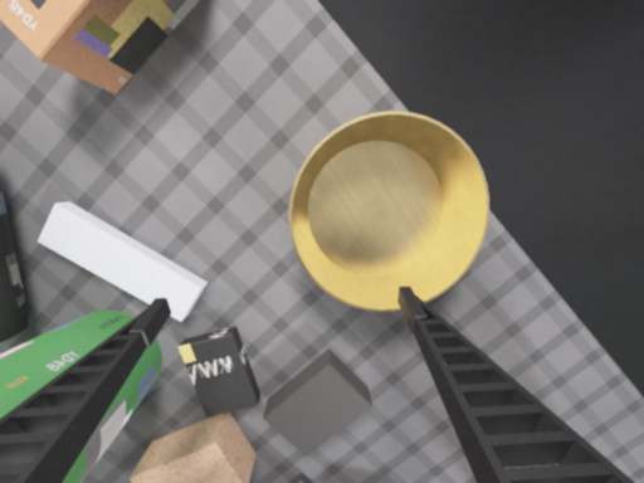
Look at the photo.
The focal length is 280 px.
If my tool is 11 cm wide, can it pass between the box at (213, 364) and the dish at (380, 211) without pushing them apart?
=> nope
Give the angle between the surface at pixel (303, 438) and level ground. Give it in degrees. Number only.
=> 0
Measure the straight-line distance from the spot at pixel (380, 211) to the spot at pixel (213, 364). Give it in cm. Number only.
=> 14
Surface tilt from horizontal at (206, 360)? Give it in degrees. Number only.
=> 0
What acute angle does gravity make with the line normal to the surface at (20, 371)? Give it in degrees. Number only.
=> 88
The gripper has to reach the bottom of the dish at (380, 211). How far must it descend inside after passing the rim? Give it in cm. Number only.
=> 3
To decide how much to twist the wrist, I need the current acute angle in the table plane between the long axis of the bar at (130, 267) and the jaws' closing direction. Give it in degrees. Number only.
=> 35
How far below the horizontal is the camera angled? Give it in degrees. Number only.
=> 78
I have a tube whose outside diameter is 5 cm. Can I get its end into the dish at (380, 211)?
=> yep
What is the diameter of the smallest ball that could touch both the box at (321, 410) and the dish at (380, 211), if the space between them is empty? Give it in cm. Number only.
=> 5
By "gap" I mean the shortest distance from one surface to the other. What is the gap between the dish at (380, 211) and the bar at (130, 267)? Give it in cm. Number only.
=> 7
